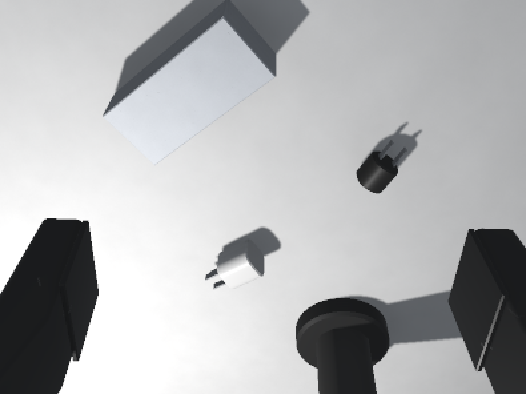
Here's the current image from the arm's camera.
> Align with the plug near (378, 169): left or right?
right
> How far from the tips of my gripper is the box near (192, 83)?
11.0 inches
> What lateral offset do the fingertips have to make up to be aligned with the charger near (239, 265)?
left 0.4 inches
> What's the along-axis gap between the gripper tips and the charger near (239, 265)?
11.0 inches
